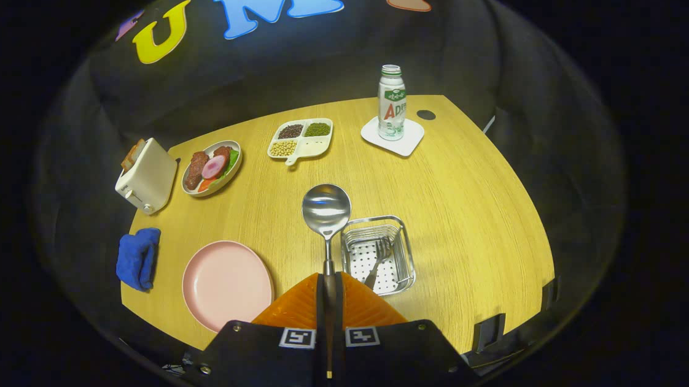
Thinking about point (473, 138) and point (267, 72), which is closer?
point (473, 138)

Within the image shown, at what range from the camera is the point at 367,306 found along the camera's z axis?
93 mm

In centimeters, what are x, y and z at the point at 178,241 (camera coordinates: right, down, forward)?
(-38.5, 12.9, 33.9)

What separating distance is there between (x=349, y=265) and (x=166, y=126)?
0.956m

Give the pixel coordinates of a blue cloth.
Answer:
(138,257)

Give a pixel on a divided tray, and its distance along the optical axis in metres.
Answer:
(301,138), 0.494 metres

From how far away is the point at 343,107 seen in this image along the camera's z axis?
603 millimetres

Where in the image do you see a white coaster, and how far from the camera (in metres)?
[409, 143], 0.440 metres

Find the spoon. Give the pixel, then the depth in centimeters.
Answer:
[326,210], 16.2 centimeters

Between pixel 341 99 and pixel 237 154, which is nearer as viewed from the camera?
pixel 237 154

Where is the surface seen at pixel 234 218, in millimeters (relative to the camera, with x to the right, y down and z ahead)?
(-228, 60, 371)

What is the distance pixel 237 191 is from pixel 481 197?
0.522m

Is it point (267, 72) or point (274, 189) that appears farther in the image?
point (267, 72)

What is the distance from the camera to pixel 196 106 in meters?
0.540

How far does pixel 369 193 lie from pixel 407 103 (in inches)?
16.51

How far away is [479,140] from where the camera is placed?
43.6cm

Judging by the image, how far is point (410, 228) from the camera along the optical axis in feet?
1.035

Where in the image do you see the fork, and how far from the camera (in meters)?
[378,261], 0.279 meters

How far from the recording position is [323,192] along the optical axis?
6.61 inches

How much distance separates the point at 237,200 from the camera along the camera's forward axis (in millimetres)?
402

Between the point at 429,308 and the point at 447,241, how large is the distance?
0.125 metres

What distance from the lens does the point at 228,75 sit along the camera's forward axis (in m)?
0.468

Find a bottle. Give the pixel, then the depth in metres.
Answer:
(391, 102), 0.364 metres
